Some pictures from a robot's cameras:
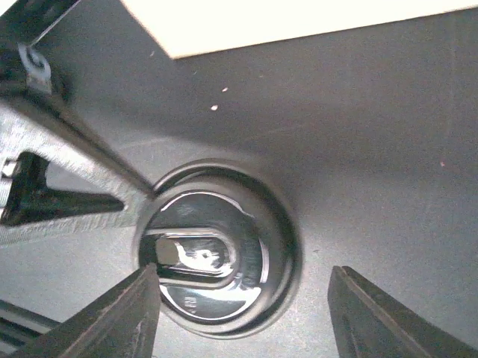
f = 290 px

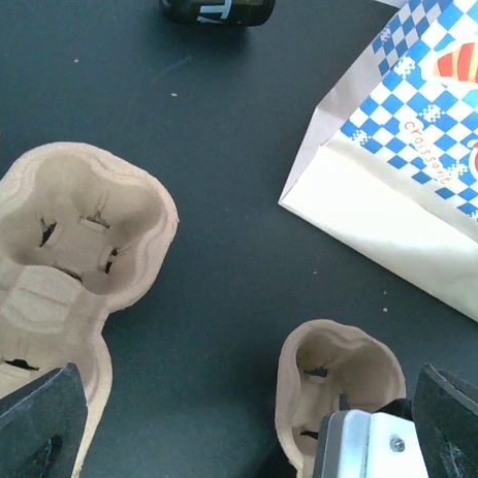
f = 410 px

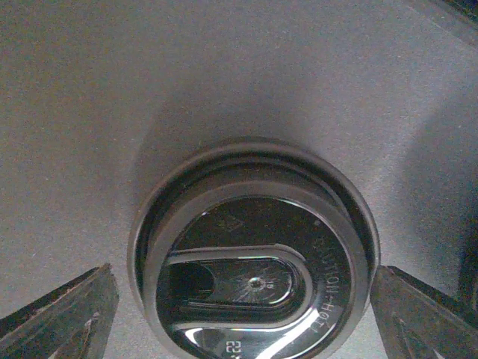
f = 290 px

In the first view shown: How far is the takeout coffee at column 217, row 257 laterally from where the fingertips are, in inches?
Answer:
Left by 0.5 inches.
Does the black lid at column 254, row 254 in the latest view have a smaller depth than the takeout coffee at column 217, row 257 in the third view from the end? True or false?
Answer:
True.
